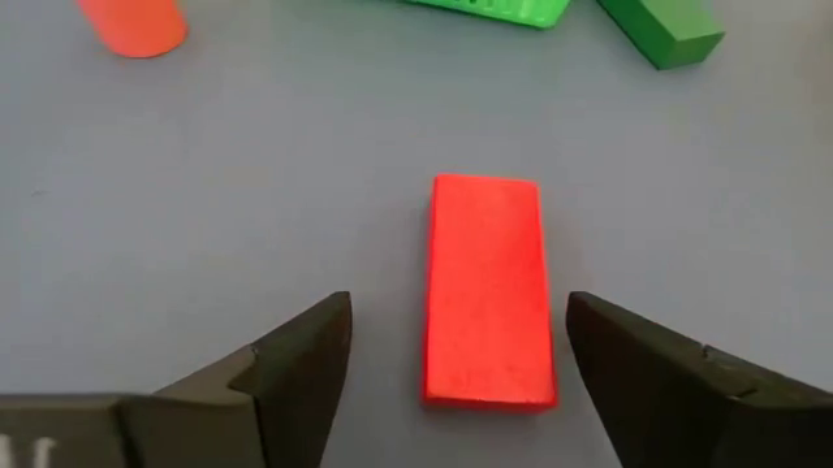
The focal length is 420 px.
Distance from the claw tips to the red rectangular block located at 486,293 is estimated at 1.2 cm.
